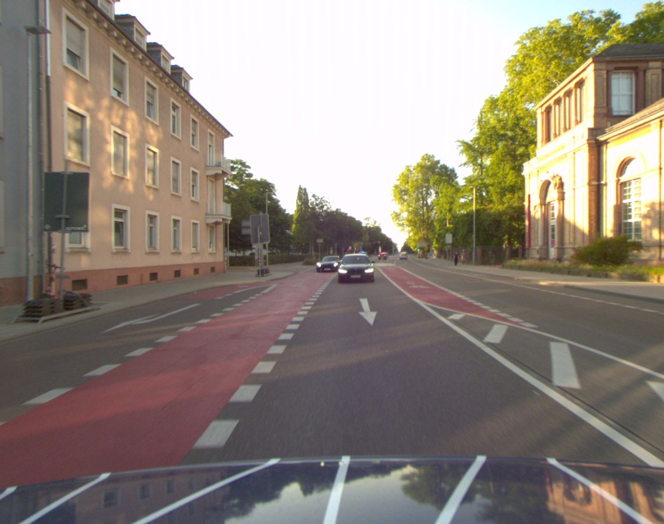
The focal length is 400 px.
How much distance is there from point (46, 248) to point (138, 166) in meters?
7.15

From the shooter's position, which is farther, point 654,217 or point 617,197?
point 617,197

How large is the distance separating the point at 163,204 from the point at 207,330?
15.3 m

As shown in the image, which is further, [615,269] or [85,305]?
[615,269]

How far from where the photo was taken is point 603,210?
2886 cm

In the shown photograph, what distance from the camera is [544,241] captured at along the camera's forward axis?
121 ft

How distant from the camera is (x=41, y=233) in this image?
44.5 ft

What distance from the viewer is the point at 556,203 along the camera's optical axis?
116 feet

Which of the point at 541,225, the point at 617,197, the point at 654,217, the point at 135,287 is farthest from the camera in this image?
the point at 541,225

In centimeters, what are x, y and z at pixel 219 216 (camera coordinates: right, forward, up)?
(-785, 2843, 320)

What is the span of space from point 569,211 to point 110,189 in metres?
32.7

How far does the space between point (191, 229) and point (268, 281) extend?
6624 millimetres

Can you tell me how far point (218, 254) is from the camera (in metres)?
30.8

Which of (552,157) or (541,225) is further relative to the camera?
(541,225)

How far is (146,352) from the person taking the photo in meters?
7.30

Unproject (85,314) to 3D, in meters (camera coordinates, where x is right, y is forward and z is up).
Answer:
(-6.82, 11.44, -1.46)

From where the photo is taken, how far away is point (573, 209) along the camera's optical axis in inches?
1246

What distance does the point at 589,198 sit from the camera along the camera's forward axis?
29205 millimetres

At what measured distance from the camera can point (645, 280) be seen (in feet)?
57.3

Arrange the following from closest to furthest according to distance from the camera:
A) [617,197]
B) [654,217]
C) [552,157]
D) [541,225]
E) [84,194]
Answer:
[84,194]
[654,217]
[617,197]
[552,157]
[541,225]

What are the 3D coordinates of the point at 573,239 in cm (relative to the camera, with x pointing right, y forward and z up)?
(1962, 3169, 180)

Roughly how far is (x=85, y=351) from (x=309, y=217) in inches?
1981

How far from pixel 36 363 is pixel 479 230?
4569 cm
